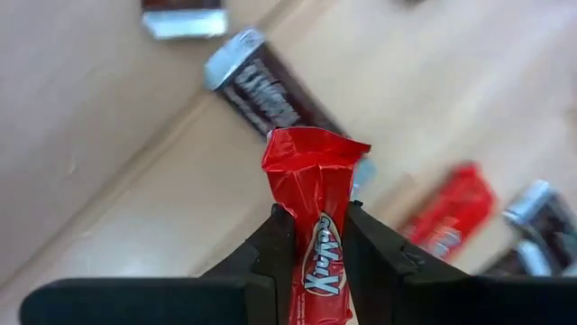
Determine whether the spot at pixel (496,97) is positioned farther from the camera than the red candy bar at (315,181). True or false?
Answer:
true
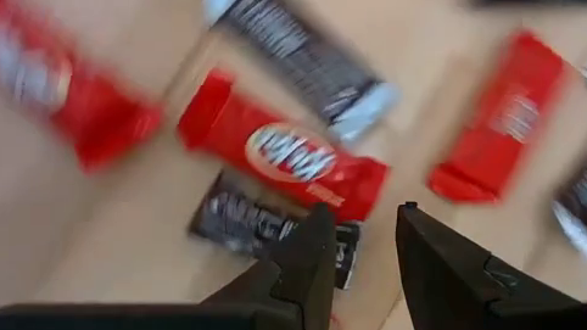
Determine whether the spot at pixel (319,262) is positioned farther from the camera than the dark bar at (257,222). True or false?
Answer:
false
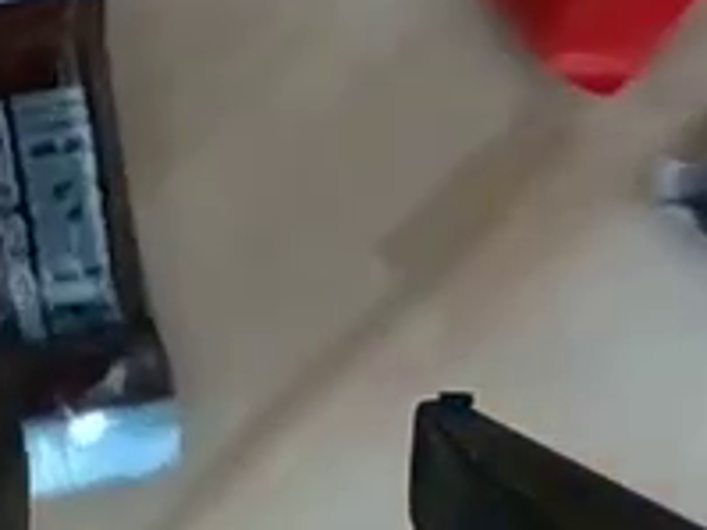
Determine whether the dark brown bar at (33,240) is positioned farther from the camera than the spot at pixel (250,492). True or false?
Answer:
false
